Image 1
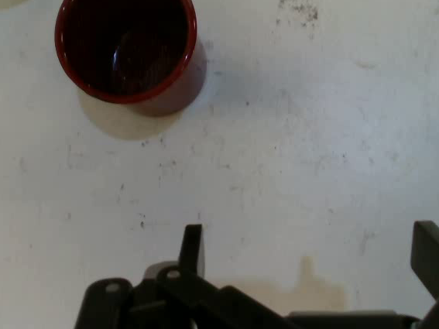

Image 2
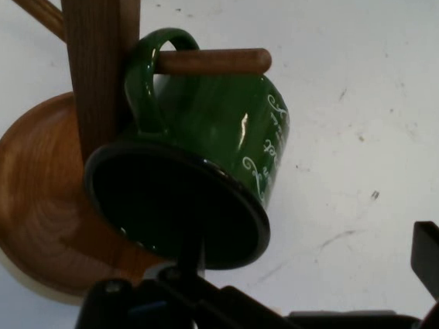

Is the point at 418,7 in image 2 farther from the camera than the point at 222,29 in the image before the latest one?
yes
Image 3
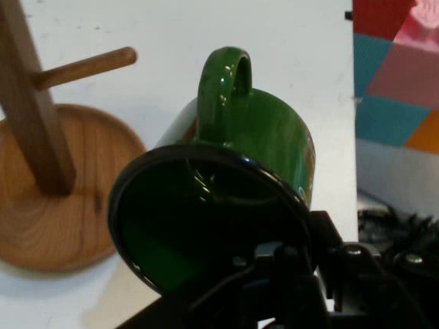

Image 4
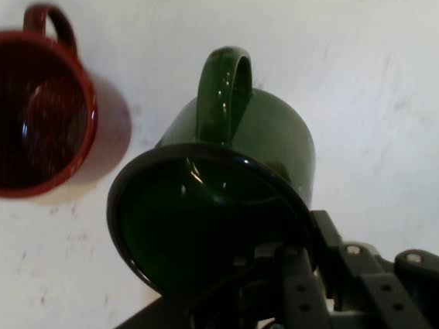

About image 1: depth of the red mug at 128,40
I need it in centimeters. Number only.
41.1
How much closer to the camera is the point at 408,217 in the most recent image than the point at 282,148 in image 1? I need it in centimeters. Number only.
6.1
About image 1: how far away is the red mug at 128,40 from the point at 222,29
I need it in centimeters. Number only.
8.4
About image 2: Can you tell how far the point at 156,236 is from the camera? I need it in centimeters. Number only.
25.3
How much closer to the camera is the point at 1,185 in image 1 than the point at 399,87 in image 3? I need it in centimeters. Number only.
53.8
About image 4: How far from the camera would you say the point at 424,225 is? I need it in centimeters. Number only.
32.7
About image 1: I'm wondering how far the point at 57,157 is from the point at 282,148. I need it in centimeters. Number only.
19.7
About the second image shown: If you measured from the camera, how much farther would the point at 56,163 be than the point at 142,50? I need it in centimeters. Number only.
12.9
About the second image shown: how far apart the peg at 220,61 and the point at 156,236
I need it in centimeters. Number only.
11.2
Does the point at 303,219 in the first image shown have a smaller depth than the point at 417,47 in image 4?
no
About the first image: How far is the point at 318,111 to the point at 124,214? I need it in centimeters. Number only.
18.6
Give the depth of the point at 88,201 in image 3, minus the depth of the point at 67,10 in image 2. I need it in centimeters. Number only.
19.8
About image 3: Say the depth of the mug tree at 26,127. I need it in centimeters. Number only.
30.3
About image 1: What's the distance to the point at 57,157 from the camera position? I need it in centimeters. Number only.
41.5
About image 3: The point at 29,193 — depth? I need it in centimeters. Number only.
38.2
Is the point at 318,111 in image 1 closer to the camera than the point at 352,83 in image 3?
yes
